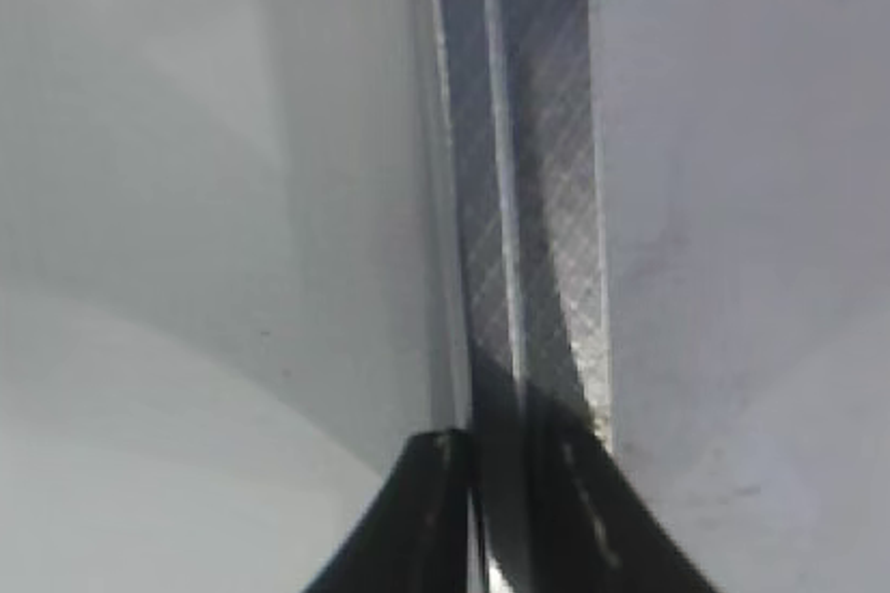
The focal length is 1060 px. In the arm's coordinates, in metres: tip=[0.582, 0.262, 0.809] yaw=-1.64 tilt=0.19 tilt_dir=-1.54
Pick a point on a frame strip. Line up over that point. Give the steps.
Frame strip: at (516, 72)
Where the gripper would land: (505, 528)
Offset right in the image ≈ 0.001 m
Offset up in the image ≈ 0.052 m
Image right, in the arm's axes = (cos(yaw), sin(yaw)) = (cos(-1.64), sin(-1.64)) = (-0.069, -0.998)
Image up, in the arm's axes = (-sin(yaw), cos(yaw)) = (0.998, -0.069)
Move = offset right × image right + offset up × image up = 0.001 × (-0.069, -0.998) + 0.052 × (0.998, -0.069) = (0.052, -0.005) m
Target = tip + move = (0.582, 0.262) + (0.052, -0.005) = (0.634, 0.257) m
Distance to move = √(0.052² + (-0.005)²) = 0.052 m
Already lined up (within 0.02 m)? 0.052 ≥ 0.02, so no
